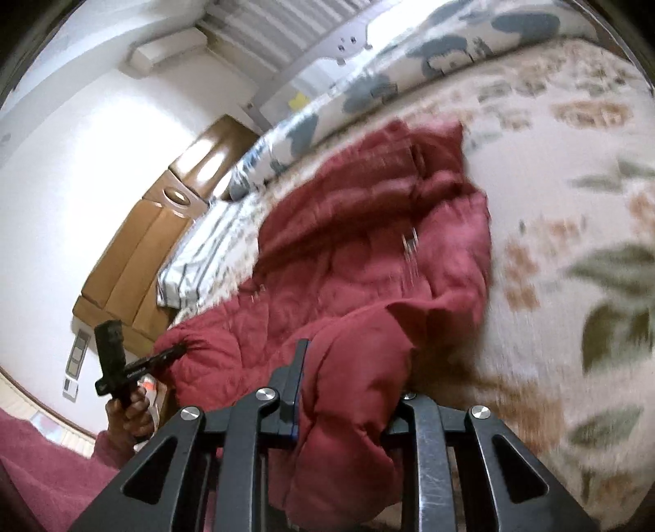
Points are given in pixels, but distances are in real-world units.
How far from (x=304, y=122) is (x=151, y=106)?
4.493 ft

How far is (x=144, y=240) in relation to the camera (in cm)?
106.5

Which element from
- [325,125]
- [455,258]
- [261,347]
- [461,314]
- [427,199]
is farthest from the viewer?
[325,125]

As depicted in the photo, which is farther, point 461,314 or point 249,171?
point 249,171

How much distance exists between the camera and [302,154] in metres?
1.01

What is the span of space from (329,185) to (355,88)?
0.67 metres

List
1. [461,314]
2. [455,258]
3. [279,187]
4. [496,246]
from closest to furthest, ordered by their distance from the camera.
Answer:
[461,314]
[455,258]
[496,246]
[279,187]

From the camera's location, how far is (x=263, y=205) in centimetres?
102.2

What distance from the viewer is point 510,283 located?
0.585 feet

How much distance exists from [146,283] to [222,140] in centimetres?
115.4

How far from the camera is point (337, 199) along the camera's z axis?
34.7 cm

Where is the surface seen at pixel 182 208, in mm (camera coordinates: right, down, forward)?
(-877, -424, 1243)

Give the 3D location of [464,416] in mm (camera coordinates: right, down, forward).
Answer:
(48, 50, 74)

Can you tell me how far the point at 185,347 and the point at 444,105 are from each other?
0.73 metres

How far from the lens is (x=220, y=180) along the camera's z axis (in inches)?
56.97

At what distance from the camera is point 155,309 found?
104.6 centimetres

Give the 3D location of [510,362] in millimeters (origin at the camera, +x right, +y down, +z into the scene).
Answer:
(130, 59, 143)

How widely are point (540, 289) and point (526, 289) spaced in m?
0.01

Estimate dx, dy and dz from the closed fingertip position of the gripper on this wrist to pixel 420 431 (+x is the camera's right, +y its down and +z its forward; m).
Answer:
(0.026, 0.011, -0.064)

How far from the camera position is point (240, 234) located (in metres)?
1.01

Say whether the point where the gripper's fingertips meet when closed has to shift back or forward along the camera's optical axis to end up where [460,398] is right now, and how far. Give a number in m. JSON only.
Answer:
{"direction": "forward", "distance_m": 0.028}

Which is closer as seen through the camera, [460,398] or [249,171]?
[460,398]

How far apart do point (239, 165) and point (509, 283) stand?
4.937 feet

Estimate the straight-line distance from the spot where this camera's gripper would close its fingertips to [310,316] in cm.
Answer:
17.1

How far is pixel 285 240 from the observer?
412mm

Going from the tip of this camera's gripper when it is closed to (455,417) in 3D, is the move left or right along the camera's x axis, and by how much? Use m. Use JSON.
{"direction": "right", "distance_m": 0.044}

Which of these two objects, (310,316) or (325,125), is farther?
(325,125)
